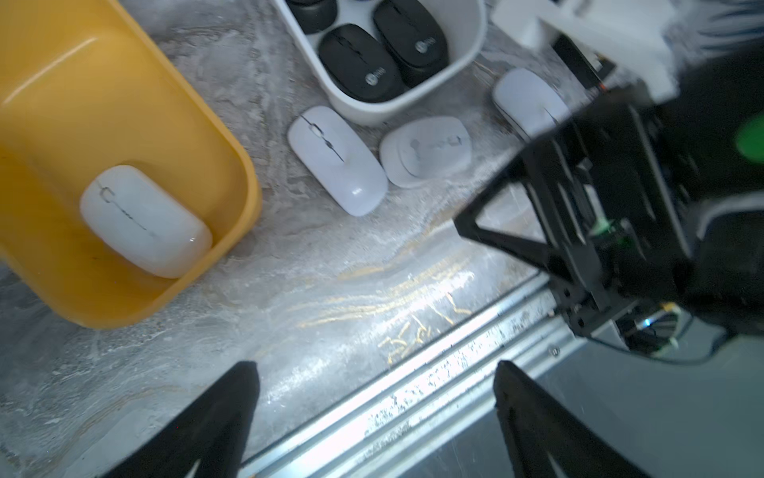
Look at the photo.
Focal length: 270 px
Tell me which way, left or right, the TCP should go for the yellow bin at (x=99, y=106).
Left!
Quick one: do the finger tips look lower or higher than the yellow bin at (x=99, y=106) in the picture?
The finger tips are lower in the picture.
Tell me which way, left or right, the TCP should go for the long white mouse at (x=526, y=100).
Right!
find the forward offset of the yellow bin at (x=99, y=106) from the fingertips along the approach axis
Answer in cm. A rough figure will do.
Approximately 21 centimetres.
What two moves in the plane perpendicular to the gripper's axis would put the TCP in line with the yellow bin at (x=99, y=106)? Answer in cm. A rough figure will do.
The sideways and vertical offset from the gripper's axis to the yellow bin at (x=99, y=106) is 26 centimetres to the left and 7 centimetres up.
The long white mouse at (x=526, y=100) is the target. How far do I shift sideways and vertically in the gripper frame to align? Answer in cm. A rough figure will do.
It's 16 centimetres to the right and 7 centimetres up in the gripper's frame.
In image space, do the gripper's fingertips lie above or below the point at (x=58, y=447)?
In the image, the gripper's fingertips are above the point at (x=58, y=447).
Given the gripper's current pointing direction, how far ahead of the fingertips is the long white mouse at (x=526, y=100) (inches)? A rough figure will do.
Roughly 10 inches ahead of the tips.
